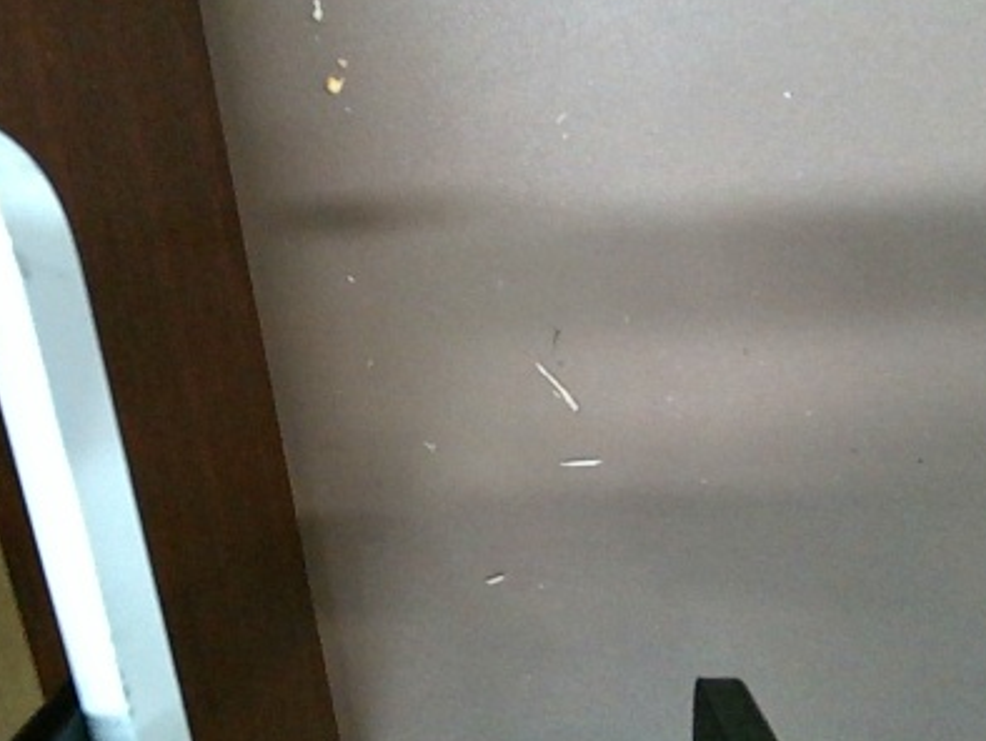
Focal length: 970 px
The distance from the camera to the handle at (x=38, y=376) is 126 mm.
The lateral and vertical move bringing the gripper in line with the handle at (x=38, y=376) is 46 mm to the left and 60 mm up.
